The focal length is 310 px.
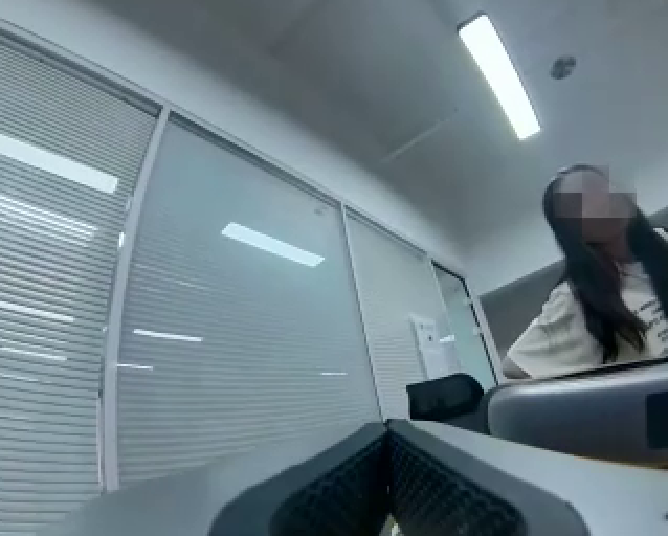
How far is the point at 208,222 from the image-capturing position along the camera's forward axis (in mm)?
1159

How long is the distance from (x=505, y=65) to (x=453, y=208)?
7.389ft

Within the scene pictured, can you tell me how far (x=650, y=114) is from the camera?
2.167 metres

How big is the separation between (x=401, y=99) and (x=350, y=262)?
180.1cm

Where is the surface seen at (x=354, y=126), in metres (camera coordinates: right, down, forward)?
(0.168, -1.284, 2.693)

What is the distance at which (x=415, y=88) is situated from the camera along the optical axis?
2508 mm

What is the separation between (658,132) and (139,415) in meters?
4.485

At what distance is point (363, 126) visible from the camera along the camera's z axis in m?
2.824

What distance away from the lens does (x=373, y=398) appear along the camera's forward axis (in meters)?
1.371

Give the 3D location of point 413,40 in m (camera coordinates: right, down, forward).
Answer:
(0.590, -1.833, 2.124)

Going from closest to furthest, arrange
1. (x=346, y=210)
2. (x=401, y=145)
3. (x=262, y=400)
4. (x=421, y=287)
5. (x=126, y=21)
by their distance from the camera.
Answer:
(x=262, y=400), (x=126, y=21), (x=346, y=210), (x=421, y=287), (x=401, y=145)

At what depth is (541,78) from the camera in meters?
2.388

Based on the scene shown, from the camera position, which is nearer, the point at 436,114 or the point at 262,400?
the point at 262,400

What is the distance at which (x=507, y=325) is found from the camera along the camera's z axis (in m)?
4.339

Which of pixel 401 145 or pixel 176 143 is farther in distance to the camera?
pixel 401 145

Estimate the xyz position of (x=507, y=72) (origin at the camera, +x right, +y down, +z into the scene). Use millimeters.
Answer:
(1061, -1246, 1586)

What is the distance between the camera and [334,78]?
236.7 cm

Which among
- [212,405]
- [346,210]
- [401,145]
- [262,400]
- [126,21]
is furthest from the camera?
[401,145]

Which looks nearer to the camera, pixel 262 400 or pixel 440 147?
pixel 262 400

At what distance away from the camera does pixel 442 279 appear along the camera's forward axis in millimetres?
2796

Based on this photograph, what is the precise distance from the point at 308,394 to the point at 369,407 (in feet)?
1.123

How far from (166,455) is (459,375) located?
1094 mm

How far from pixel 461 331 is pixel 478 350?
343mm
